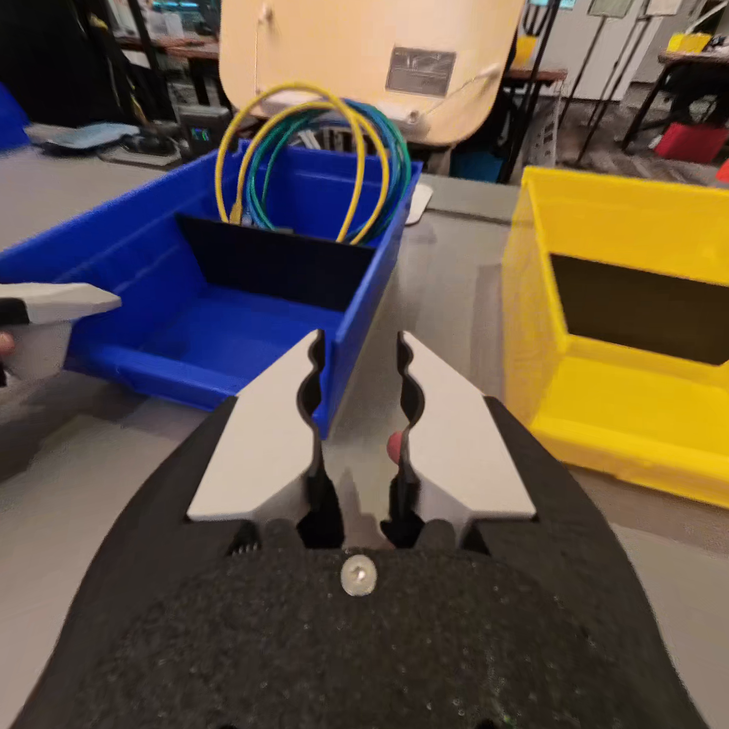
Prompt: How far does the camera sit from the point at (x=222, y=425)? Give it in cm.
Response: Roughly 8.3 cm

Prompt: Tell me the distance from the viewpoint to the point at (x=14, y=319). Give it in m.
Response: Roughly 0.165 m

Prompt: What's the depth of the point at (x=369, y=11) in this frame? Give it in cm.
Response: Roughly 33.3 cm

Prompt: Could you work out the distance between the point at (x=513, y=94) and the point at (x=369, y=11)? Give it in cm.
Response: Roughly 221.1 cm

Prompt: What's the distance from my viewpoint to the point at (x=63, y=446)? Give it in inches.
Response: Roughly 8.2 in

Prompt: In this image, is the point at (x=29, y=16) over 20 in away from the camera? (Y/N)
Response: Y

